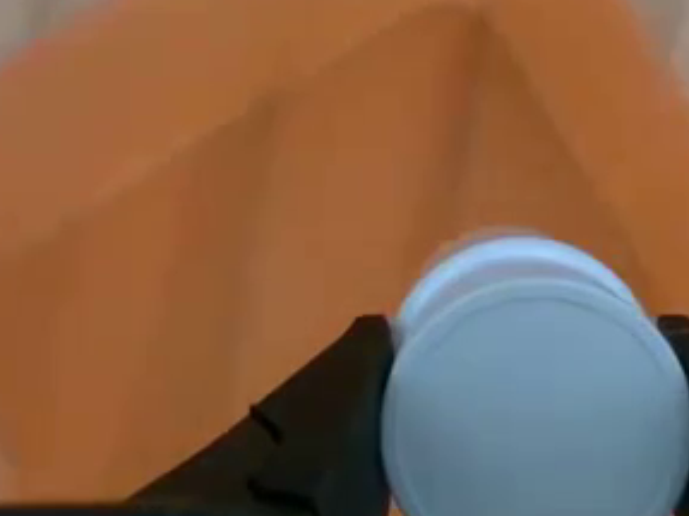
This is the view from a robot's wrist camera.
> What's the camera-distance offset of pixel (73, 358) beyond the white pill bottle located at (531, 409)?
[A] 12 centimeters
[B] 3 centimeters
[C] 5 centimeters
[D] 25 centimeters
A
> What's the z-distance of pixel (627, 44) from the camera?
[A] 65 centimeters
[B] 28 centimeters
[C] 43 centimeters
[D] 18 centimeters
D
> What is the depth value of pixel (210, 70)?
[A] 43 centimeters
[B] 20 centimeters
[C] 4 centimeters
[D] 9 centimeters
B
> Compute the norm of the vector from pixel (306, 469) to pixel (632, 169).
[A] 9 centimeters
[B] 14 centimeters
B
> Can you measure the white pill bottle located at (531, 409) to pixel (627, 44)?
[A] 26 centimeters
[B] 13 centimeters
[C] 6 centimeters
B
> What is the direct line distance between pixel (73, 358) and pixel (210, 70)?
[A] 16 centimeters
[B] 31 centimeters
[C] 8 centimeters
C
